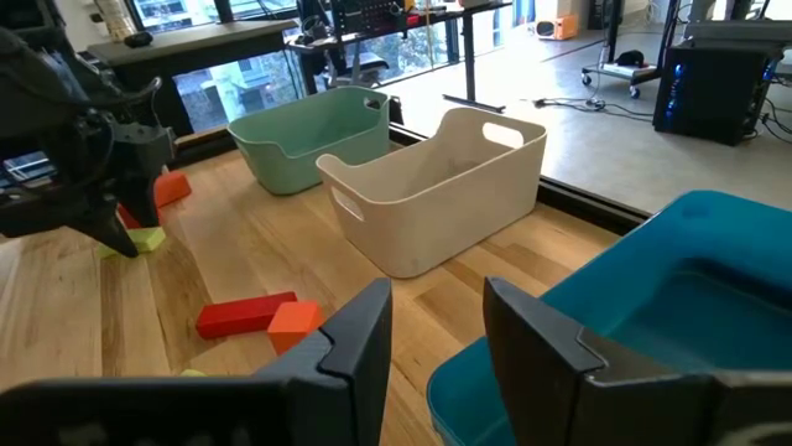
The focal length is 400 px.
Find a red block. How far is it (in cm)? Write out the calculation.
Position in the image: (240, 316)
Opposite edges: (244, 300), (249, 331)
Size in the image = sqrt((249 - 244)^2 + (331 - 300)^2) = 31 px
Physical size: about 2.5 cm
Distance = focal length * physical size / size in the image = 400 * 2.5 / 31 = 32.3 cm
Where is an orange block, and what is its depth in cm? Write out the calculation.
Position in the image: (298, 320)
Opposite edges: (270, 338), (316, 302)
Size in the image = sqrt((316 - 270)^2 + (338 - 302)^2) = 58 px
Physical size: about 3.9 cm
Distance = focal length * physical size / size in the image = 400 * 3.9 / 58 = 26.9 cm
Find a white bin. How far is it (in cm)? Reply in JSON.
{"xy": [425, 200], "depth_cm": 30.8}
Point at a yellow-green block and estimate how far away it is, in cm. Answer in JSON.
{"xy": [146, 237], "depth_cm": 43.6}
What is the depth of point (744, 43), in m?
2.08
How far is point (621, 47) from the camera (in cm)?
374.7
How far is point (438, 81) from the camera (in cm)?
401.1
